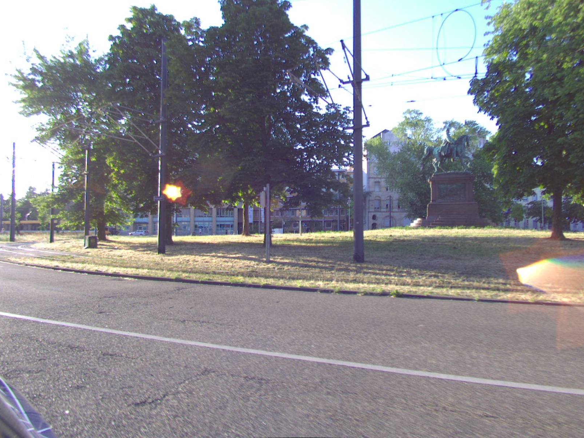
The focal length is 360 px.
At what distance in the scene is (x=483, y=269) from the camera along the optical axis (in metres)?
11.7

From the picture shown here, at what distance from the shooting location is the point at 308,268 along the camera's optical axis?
44.3ft

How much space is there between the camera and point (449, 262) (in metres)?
13.0

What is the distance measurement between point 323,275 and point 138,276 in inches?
232

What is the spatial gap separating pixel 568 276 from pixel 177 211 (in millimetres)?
21060

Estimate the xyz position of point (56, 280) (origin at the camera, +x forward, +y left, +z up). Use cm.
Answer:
(1144, 724, -185)

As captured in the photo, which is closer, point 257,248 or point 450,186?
point 257,248

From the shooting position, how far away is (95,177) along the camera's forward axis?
28.2 m

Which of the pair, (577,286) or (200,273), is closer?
(577,286)

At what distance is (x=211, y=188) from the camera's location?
19.6 meters

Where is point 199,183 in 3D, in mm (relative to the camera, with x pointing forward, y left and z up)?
(23937, 5995, 2229)

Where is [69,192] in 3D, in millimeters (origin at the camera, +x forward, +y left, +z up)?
(30154, 18010, 2051)

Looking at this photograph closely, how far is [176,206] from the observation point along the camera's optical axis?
2378cm

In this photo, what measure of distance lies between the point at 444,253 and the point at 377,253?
2905 mm

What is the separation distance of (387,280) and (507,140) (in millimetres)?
13622

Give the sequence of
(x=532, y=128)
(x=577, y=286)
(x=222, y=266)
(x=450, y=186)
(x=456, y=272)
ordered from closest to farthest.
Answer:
1. (x=577, y=286)
2. (x=456, y=272)
3. (x=222, y=266)
4. (x=532, y=128)
5. (x=450, y=186)

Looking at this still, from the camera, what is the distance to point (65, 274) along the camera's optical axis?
13013 millimetres

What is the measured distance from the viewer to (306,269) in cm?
1345

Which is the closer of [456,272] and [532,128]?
[456,272]

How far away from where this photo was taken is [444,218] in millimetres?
37511

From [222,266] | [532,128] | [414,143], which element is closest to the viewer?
[222,266]

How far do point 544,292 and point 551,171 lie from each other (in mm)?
12863

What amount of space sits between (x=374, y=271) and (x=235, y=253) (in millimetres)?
7648
